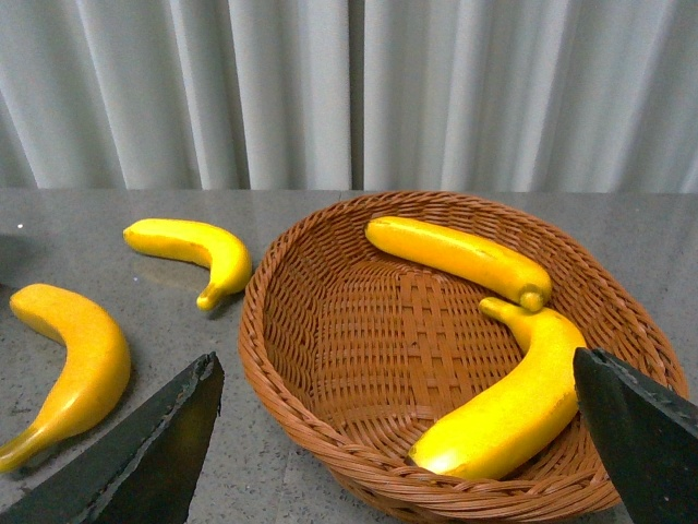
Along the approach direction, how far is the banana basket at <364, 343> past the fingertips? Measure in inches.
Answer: 7.1
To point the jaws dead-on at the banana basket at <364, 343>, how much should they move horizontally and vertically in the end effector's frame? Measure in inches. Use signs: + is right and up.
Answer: (0.1, -5.7)
